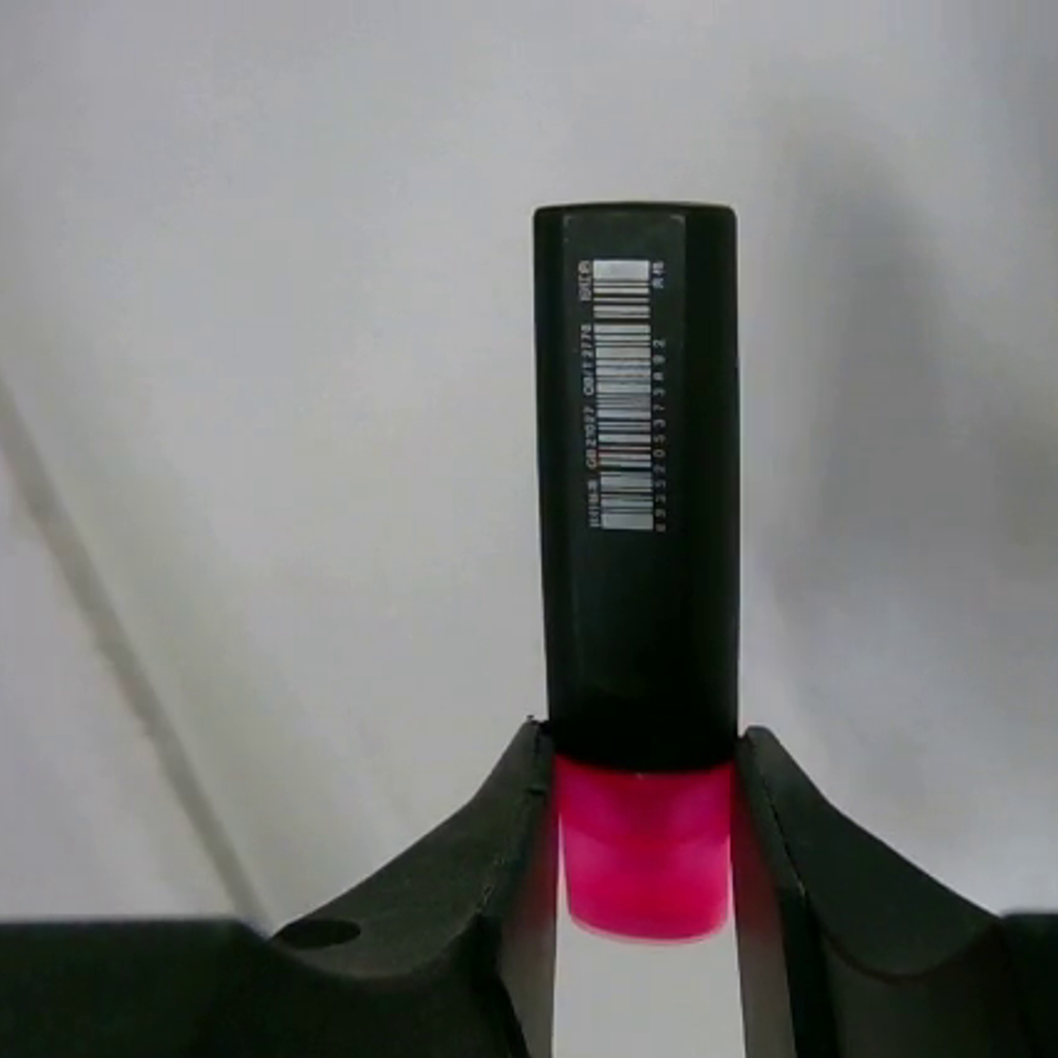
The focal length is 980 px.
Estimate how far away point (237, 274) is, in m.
0.32
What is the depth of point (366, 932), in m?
0.07
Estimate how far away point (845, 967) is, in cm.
6.3
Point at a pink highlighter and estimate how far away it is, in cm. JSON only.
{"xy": [637, 279], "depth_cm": 11.3}
